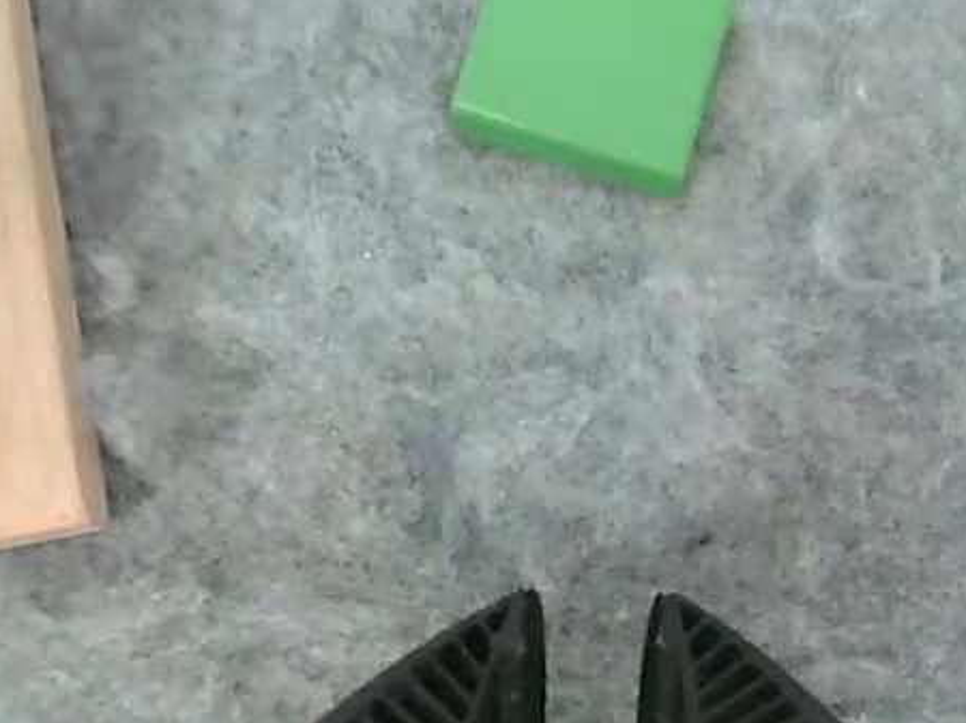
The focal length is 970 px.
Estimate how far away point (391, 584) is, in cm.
14.1
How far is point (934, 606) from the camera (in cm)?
15.4
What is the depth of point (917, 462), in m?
0.156
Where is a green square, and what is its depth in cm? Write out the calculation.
Position in the image: (597, 52)
Opposite edges: (477, 14), (713, 83)
Apparent size = sqrt((713 - 477)^2 + (83 - 14)^2) = 246 px
True size ≈ 3.6 cm
Depth = focal length * true size / apparent size = 970 * 3.6 / 246 = 14.2 cm
